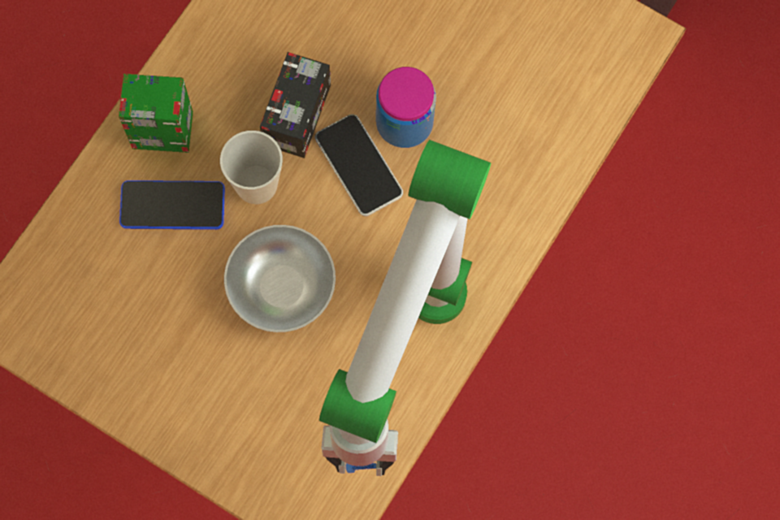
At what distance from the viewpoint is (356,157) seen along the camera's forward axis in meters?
2.343

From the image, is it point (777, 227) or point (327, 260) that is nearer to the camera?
point (327, 260)

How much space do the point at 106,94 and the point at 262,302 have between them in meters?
1.217

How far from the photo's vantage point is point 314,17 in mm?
2414

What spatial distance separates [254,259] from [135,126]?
0.256 metres

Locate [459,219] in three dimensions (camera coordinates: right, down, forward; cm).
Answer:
(7.9, -4.6, 179.8)

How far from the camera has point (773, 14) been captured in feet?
11.224

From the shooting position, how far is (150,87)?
2.234 metres

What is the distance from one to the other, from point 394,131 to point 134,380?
51.8cm

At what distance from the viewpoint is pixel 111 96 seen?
3349 mm

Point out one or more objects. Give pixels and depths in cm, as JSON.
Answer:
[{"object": "box", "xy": [296, 103], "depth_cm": 228.8}, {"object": "phone", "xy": [172, 205], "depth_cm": 231.9}]

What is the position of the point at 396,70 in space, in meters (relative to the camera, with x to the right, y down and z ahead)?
(0.009, -0.271, 2.261)

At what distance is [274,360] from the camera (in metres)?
2.266

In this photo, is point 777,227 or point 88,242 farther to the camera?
point 777,227

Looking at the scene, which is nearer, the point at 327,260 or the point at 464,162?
the point at 464,162

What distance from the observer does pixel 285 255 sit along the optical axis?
7.551 ft

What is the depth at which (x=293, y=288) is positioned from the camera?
2291 mm

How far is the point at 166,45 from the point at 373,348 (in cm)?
81.5
